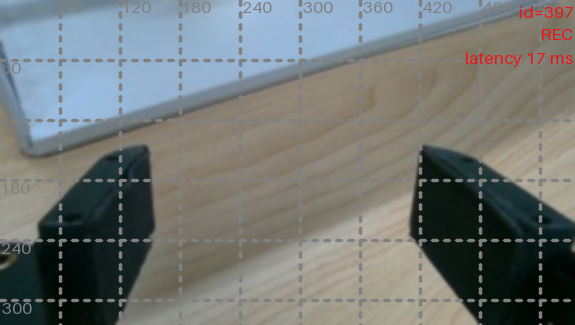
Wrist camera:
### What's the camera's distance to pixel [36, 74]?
Estimated at 182 mm.

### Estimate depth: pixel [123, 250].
Its depth is about 80 mm.

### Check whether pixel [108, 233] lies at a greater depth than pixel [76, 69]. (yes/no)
no

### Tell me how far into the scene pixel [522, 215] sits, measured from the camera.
Maybe 72 mm.

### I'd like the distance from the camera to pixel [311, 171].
Pixel [311, 171] sits about 202 mm away.

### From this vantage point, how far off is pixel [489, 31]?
I'd say 308 mm.

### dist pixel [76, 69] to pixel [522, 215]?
Just about 192 mm.

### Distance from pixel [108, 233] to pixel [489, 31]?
Looks like 314 mm.

